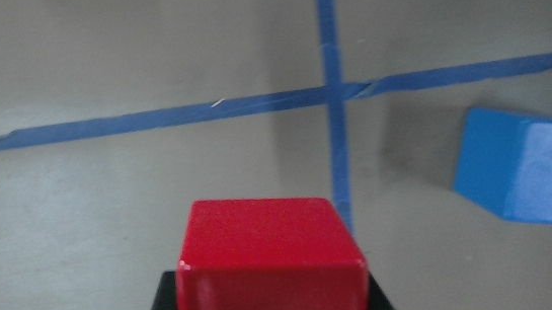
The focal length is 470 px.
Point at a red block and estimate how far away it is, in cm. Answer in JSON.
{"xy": [271, 274], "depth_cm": 12.6}
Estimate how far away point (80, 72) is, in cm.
25.0
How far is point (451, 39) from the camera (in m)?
0.256
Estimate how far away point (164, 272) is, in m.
0.153
